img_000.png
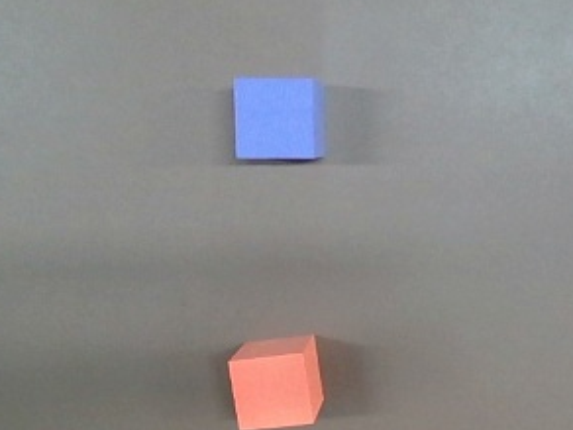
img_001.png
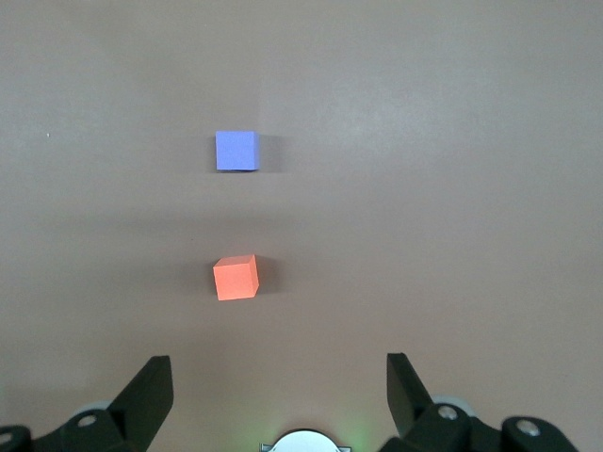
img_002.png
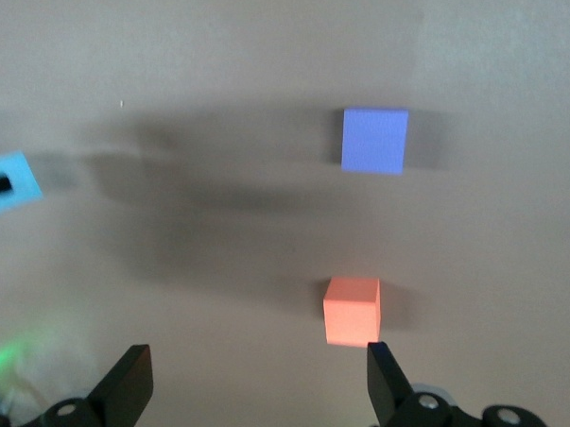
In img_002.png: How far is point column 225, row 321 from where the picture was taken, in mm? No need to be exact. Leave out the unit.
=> 573
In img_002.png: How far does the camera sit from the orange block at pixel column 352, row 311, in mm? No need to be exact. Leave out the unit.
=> 428
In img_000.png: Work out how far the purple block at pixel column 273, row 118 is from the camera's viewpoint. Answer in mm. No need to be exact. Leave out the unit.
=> 585
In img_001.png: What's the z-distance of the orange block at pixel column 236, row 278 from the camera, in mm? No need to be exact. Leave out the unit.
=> 608
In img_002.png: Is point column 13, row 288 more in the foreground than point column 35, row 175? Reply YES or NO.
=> NO
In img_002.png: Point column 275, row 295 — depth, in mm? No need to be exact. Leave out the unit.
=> 527
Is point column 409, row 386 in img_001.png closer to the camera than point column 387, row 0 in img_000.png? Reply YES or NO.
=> YES
